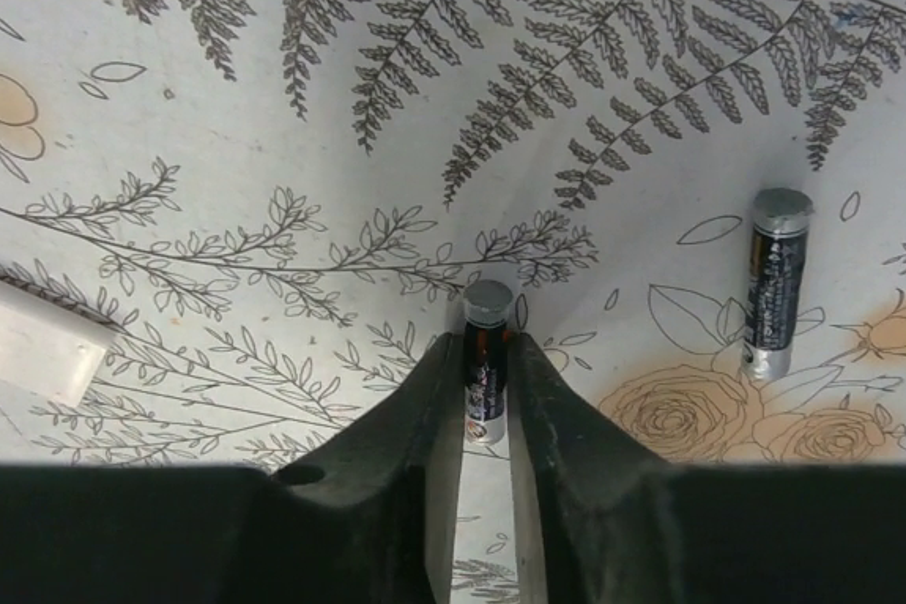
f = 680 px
Moving the battery @ (780, 207) which way, left or right, would make it less off-centre in the picture?
Answer: Left
Which direction, left or right, do you sweep the battery @ (780, 207) to get it closer to the gripper, as the camera sees it?
Answer: Left
